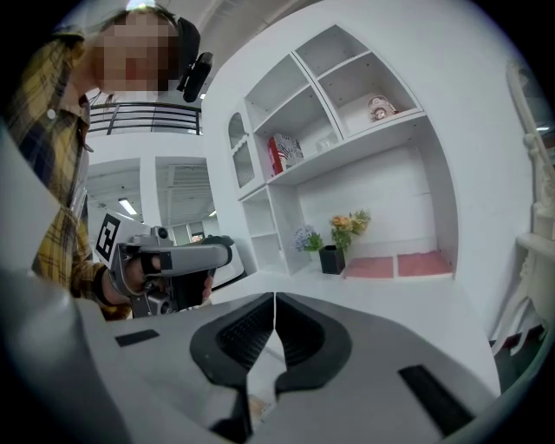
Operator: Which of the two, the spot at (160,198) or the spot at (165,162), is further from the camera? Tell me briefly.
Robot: The spot at (160,198), I'd say.
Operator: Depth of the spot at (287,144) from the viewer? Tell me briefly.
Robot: 0.647 metres.
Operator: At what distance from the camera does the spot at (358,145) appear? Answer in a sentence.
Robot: I'd say 0.381 metres.
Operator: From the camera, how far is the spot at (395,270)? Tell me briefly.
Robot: About 0.378 metres.
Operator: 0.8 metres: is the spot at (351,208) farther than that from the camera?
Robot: no
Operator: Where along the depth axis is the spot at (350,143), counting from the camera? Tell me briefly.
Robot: 0.365 metres or so.
